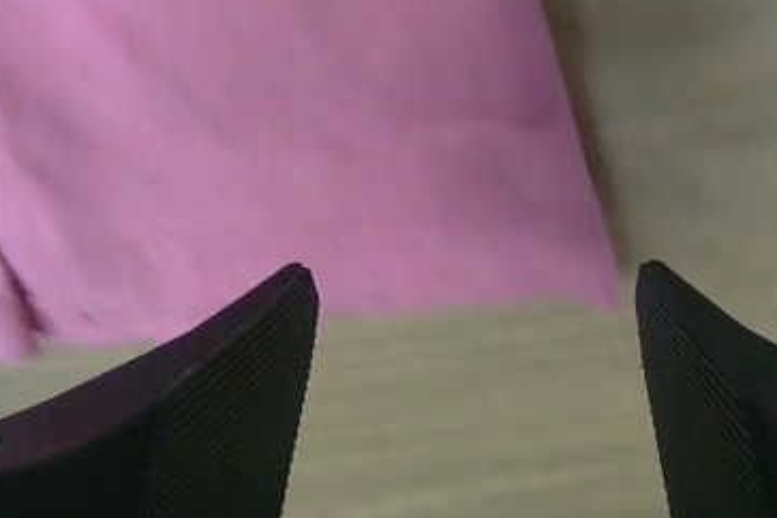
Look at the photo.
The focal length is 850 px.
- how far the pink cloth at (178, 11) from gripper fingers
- 85 mm
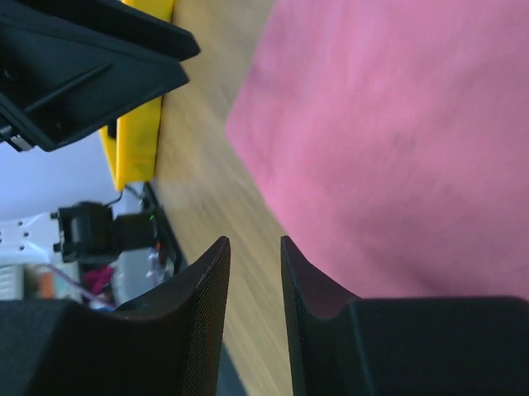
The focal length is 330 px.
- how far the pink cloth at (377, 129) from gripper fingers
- 86 mm
